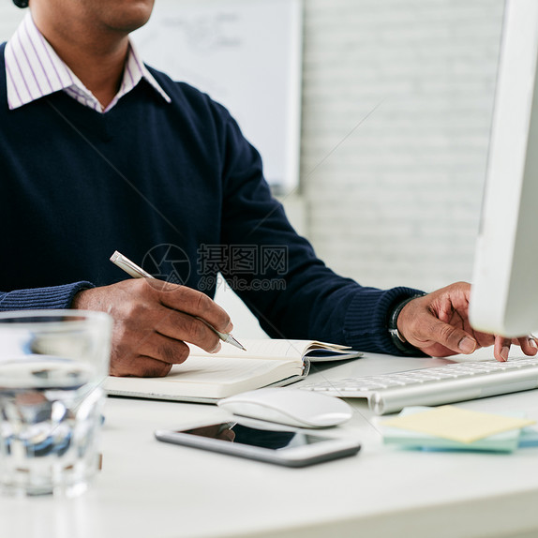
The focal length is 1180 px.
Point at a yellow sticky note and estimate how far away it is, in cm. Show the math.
Position in the image: (458, 423)
Edges: (381, 423), (533, 423)
Apparent size = 533 - 381 = 152 px
True size: about 9.5 cm
Distance = focal length * true size / apparent size = 1180 * 9.5 / 152 = 73.8 cm
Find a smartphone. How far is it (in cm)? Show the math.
Position in the image: (262, 442)
Edges: (154, 433), (358, 450)
Apparent size = sqrt((358 - 154)^2 + (450 - 433)^2) = 205 px
True size: about 12.6 cm
Distance = focal length * true size / apparent size = 1180 * 12.6 / 205 = 72.5 cm
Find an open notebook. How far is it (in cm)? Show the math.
Position in the image: (231, 370)
Edges: (108, 393), (361, 353)
Apparent size = sqrt((361 - 108)^2 + (393 - 353)^2) = 256 px
True size: about 20.6 cm
Distance = focal length * true size / apparent size = 1180 * 20.6 / 256 = 95.0 cm
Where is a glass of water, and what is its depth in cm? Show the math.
Position in the image: (39, 396)
Edges: (34, 310), (47, 494)
Apparent size = sqrt((47 - 34)^2 + (494 - 310)^2) = 184 px
True size: about 10.1 cm
Distance = focal length * true size / apparent size = 1180 * 10.1 / 184 = 64.8 cm
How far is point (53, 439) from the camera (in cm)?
64.3
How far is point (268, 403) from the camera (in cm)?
77.9
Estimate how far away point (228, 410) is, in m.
0.824
